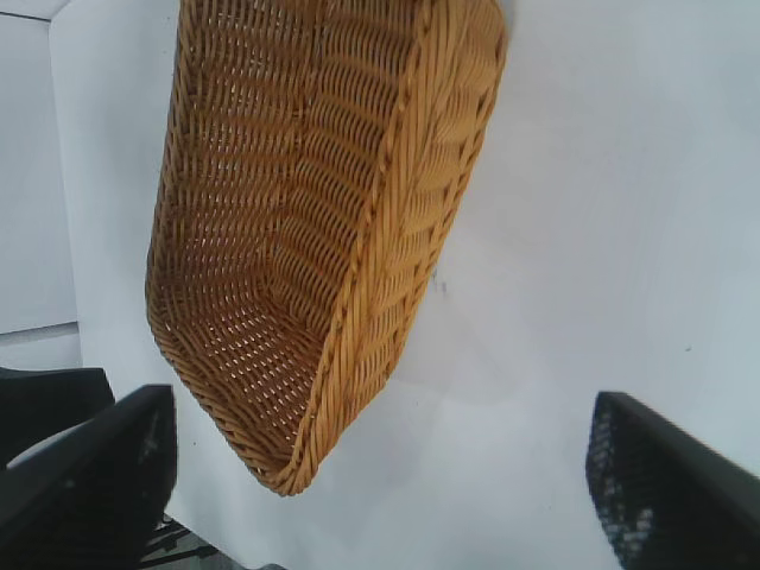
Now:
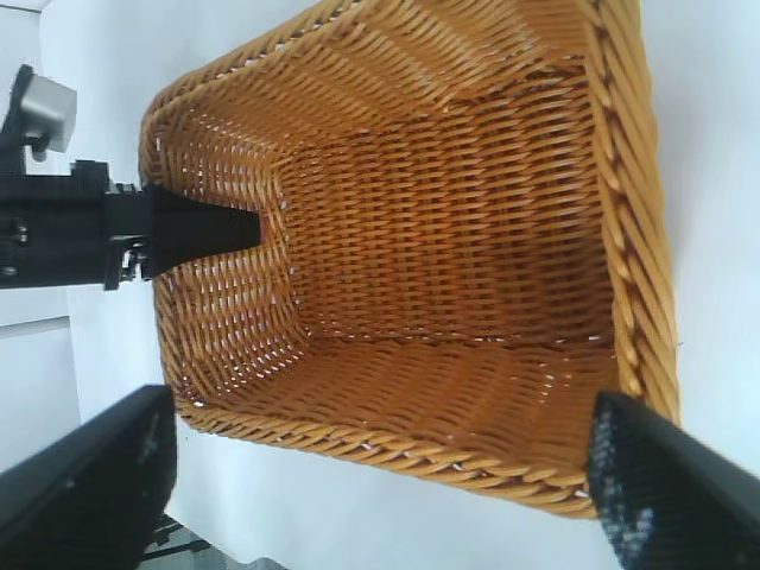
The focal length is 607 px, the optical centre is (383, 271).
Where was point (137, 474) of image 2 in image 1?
on the gripper
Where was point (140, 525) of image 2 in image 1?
on the gripper
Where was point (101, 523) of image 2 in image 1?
on the gripper
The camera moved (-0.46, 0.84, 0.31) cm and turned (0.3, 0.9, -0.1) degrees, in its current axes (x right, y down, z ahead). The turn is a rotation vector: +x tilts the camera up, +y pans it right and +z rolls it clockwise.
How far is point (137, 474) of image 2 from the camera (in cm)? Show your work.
In image 1: it moves with the camera, so can't triangulate
Depth: about 10.1 cm
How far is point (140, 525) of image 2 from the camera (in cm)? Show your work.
In image 1: it moves with the camera, so can't triangulate
Depth: about 10.4 cm
